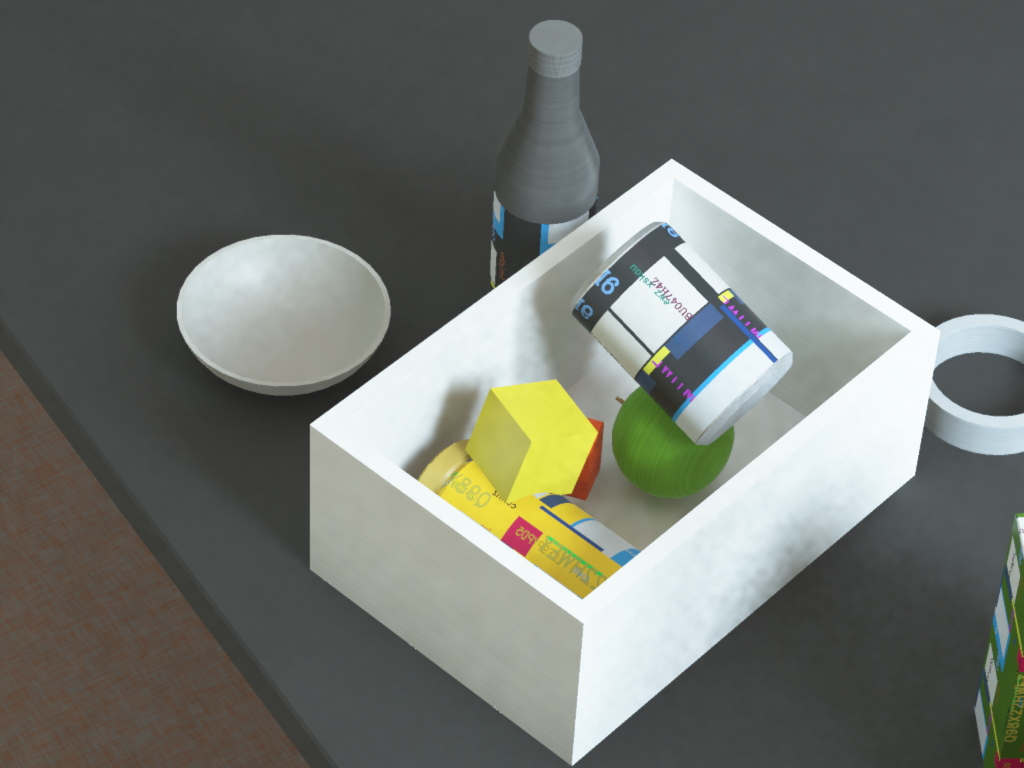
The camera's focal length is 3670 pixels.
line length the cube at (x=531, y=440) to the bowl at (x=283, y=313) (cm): 27
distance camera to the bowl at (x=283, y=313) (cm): 221
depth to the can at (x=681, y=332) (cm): 201
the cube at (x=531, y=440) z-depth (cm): 200
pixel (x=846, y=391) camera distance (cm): 202
